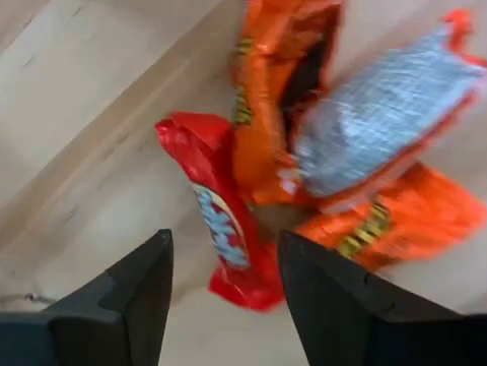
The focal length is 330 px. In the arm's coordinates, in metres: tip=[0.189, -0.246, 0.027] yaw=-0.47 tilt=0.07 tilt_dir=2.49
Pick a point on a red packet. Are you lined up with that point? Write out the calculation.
Red packet: at (218, 220)
Where the gripper would land: (226, 225)
Gap right in the image ~ -0.002 m
Gap up in the image ~ 0.002 m
Image right, in the arm's axes = (cos(yaw), sin(yaw)) = (cos(-0.47), sin(-0.47)) = (0.892, -0.453)
Image up, in the arm's axes = (-sin(yaw), cos(yaw)) = (0.453, 0.892)
Move = gap right * image right + gap up * image up = -0.002 * (0.892, -0.453) + 0.002 * (0.453, 0.892) = (-0.001, 0.003) m
Target = tip + move = (0.189, -0.246) + (-0.001, 0.003) = (0.188, -0.243) m
Length of the move = sqrt((-0.001)**2 + 0.003**2) = 0.003 m
Lined up (within 0.02 m)? 0.003 < 0.02, so yes
